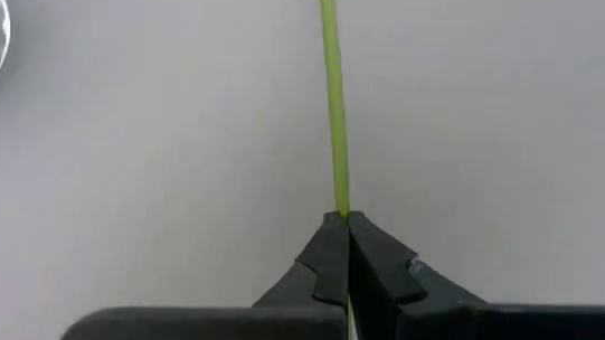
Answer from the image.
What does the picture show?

A dark gripper holds a thin green stem-like object above a plain, pale grey surface, with the edge of a curved, shiny object at the top left.

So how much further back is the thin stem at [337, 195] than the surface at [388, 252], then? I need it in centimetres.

6.6 cm

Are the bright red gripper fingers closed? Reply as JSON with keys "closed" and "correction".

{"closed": true, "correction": "The gripper fingers are black, not bright red."}

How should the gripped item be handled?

Hold it gently, since squeezing too hard could crush or bend the thin stem.

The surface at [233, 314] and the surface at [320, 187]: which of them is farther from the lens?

the surface at [320, 187]

